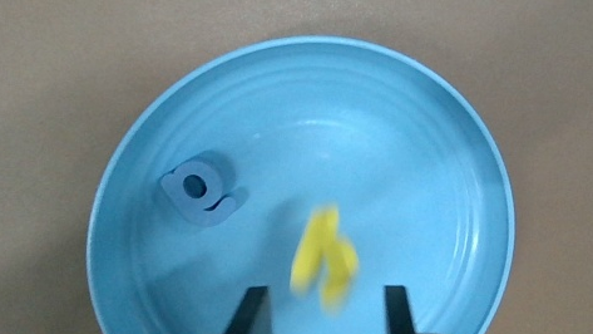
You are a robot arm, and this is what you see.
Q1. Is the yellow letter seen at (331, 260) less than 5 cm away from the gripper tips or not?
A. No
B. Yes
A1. A.

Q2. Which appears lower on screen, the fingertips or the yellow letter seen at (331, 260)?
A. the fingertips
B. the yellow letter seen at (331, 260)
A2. A.

